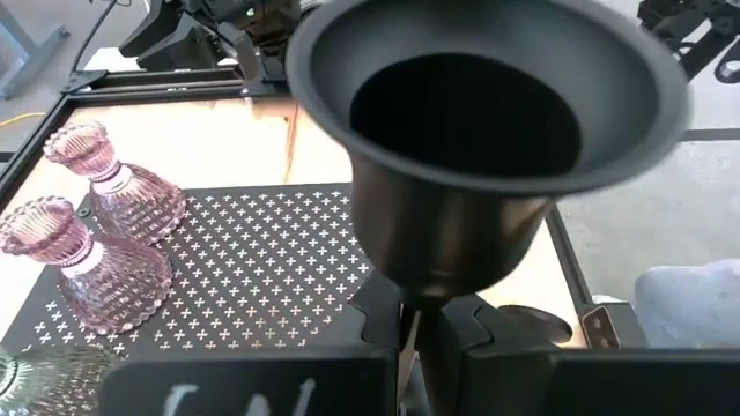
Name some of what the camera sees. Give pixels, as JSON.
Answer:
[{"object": "black cup holder", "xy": [486, 138]}]

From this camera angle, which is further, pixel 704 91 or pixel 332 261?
pixel 704 91

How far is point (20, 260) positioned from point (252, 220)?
37.6 centimetres

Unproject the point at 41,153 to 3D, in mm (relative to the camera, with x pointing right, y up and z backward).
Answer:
(-519, 91, -578)

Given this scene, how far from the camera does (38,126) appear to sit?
59.2 centimetres

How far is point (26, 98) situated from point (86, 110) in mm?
2103

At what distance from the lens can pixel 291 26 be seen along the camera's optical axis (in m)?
0.528

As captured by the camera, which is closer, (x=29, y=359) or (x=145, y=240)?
(x=29, y=359)

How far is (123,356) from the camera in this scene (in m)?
0.249

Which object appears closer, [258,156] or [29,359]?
[29,359]

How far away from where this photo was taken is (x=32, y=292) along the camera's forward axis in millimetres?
282

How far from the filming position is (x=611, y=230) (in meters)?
1.343

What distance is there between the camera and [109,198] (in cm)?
27.3

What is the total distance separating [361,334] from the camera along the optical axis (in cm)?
6.2

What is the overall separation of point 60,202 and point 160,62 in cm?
24.2

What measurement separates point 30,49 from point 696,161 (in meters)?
3.548

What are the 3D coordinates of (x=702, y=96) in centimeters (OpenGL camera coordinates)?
(155.6, 54.4, -174.9)

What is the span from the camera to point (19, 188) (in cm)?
53.7
